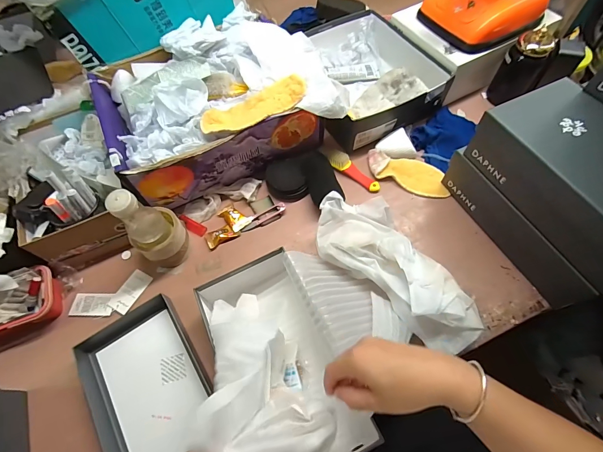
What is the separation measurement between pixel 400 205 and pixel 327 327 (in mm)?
319

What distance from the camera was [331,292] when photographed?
1.641 ft

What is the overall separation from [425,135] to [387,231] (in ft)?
0.837

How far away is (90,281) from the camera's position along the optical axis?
1.985ft

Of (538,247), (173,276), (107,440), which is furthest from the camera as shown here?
(173,276)

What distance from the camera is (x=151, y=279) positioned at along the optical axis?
23.65 inches

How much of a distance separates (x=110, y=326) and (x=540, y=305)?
735 mm

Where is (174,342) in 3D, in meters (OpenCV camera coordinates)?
(-0.217, 0.198, 0.544)

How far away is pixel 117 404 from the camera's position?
0.504m

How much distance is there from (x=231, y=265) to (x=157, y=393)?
0.780ft

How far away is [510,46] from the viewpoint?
68.7 cm

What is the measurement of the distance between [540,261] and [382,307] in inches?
10.41

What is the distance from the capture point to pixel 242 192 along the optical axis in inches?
26.05

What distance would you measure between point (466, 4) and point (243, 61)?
1.510 feet

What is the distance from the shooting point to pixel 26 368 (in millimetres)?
551

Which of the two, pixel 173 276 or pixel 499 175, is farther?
pixel 173 276

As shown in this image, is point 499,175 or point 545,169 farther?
point 499,175

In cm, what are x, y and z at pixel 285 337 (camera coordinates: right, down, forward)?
(-2.6, 17.7, 51.1)

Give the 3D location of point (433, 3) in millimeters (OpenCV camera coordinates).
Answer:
(282, -478, 721)

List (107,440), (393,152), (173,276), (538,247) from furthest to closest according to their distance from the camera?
(393,152), (173,276), (538,247), (107,440)

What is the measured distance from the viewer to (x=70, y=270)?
1.979 ft

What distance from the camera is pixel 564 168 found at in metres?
0.463

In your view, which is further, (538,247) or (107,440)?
(538,247)
